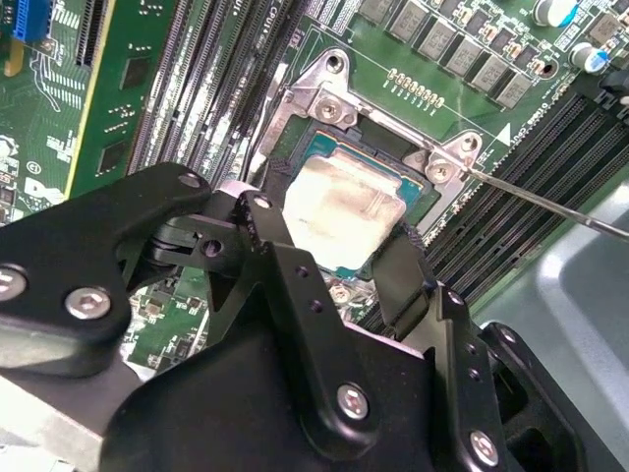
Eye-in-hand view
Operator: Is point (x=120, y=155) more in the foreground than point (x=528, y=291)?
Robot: yes
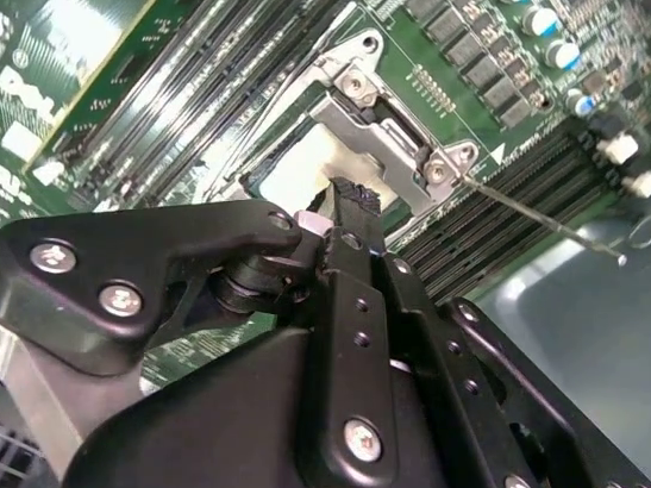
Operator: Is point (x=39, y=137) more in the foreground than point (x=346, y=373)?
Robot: no
